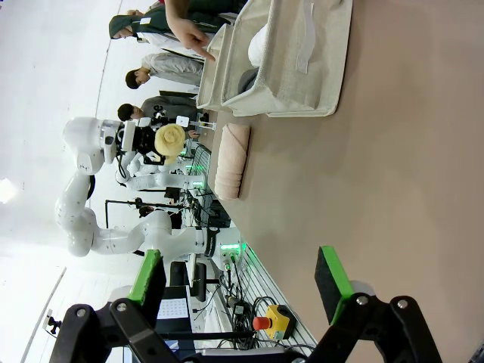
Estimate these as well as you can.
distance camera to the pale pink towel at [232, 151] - 73 centimetres
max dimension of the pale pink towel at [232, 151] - 21 centimetres
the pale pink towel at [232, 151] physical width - 7 centimetres
